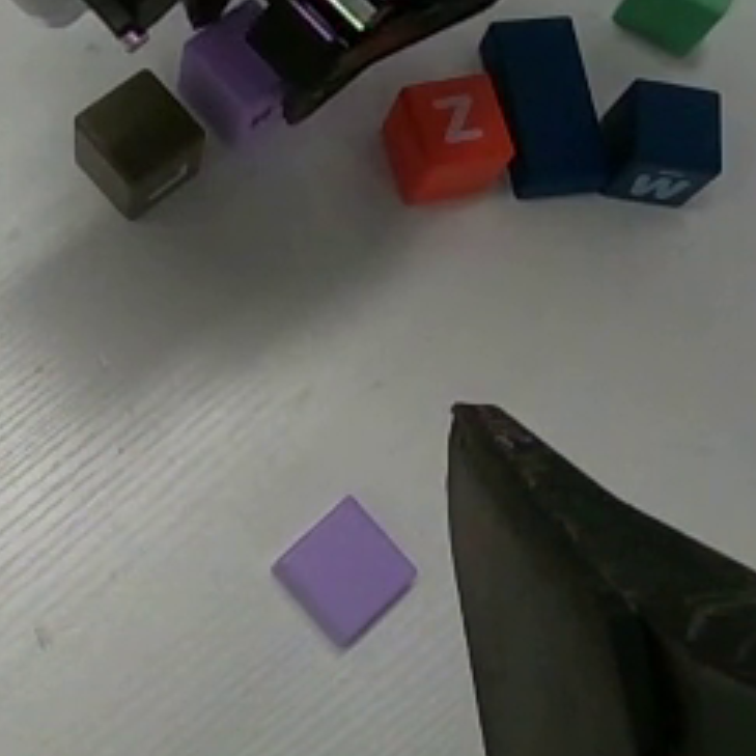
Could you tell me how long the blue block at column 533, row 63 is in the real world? Roughly 6.2 centimetres.
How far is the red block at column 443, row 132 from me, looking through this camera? 37.6 centimetres, roughly.
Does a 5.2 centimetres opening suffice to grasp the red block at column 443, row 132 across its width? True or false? true
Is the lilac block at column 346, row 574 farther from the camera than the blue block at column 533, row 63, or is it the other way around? The blue block is the farther one.
